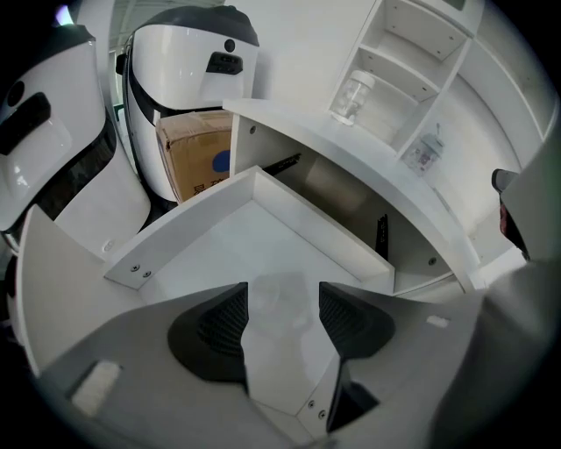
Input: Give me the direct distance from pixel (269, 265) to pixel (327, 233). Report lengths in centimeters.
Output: about 11.8 cm
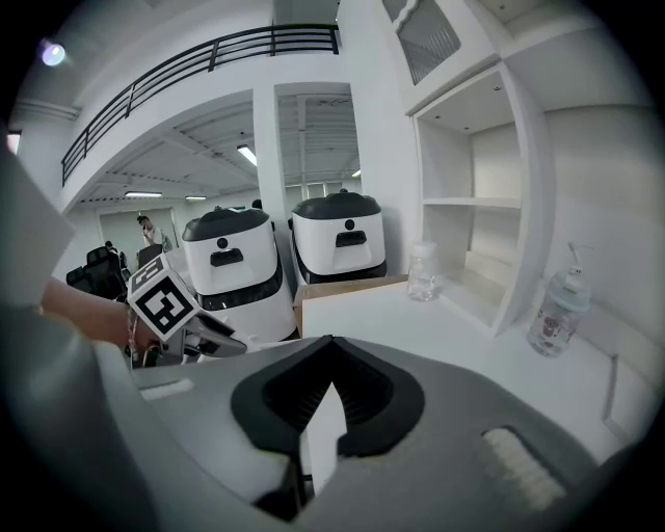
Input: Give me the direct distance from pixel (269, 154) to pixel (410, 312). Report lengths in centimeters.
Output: about 155.9 cm
